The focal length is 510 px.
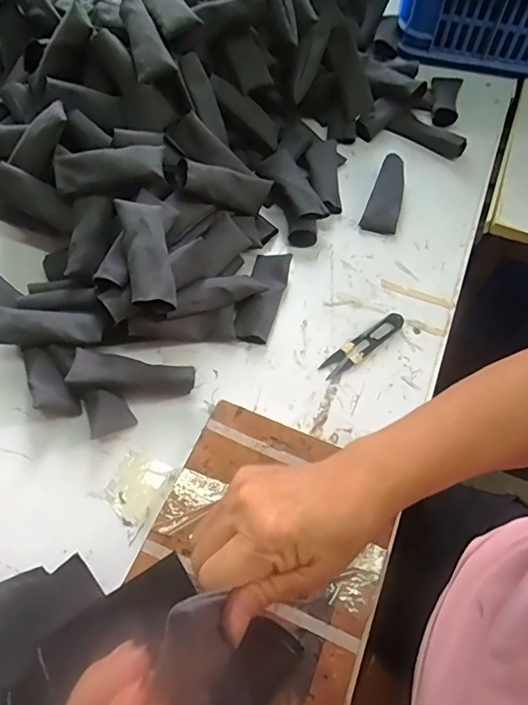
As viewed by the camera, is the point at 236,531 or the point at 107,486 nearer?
the point at 236,531

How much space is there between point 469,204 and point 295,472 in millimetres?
478

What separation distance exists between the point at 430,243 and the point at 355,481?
0.377 meters

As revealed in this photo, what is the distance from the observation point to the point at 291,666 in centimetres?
35.9

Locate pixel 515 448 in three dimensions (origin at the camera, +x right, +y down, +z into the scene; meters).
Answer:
(0.158, 0.060, 0.314)

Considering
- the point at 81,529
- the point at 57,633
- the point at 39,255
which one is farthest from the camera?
the point at 39,255

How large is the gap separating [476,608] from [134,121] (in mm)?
543

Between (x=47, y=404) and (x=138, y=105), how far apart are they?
317 mm

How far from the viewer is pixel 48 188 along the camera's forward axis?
1.643 feet

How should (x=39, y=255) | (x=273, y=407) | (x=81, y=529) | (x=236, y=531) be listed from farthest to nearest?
(x=39, y=255) > (x=273, y=407) > (x=81, y=529) > (x=236, y=531)

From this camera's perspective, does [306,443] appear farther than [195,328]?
No

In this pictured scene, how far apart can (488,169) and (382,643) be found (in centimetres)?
54.4

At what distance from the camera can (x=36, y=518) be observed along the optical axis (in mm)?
422

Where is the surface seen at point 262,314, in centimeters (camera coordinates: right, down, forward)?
(-0.1, -3.8, 50.1)

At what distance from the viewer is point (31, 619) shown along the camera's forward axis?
375 mm

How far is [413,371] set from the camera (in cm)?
49.1

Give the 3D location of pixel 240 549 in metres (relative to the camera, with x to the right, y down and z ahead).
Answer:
(-0.011, 0.095, 0.247)

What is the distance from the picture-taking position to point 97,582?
0.389m

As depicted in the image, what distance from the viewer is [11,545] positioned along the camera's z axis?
0.411 meters

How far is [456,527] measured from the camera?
1.623 feet

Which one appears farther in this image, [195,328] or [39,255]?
[39,255]

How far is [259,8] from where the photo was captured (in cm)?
53.3

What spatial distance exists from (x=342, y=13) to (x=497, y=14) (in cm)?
19.8
